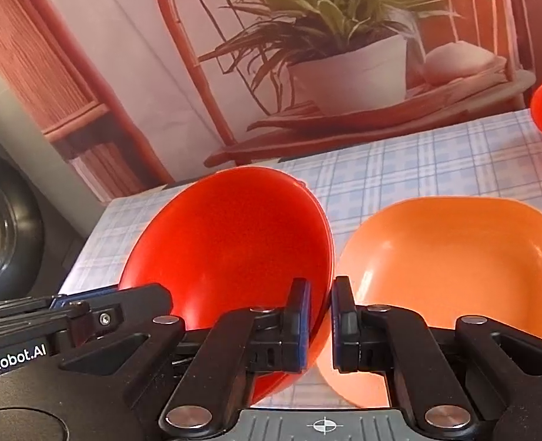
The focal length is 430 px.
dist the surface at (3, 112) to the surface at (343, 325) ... 147.4 cm
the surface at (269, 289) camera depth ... 19.4 cm
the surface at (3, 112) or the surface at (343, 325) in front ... the surface at (343, 325)
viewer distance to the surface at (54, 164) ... 133.7 cm
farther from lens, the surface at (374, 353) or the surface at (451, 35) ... the surface at (451, 35)
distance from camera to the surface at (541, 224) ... 23.7 cm
